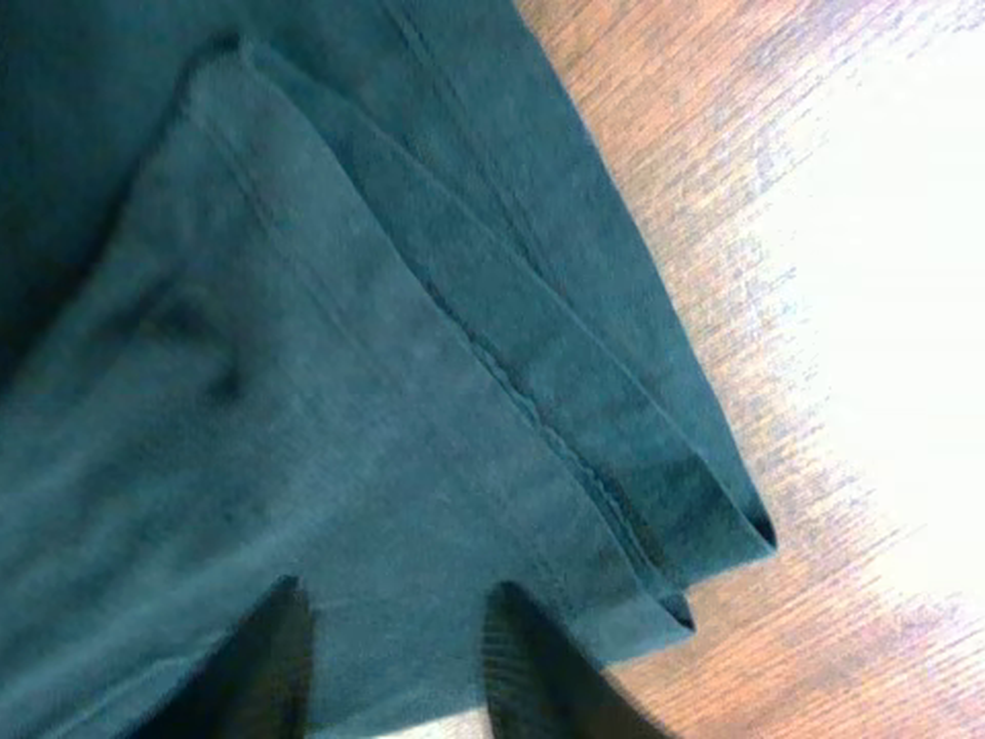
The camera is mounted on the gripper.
From the end effector fingertips to the fabric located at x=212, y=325 it is 111 mm.
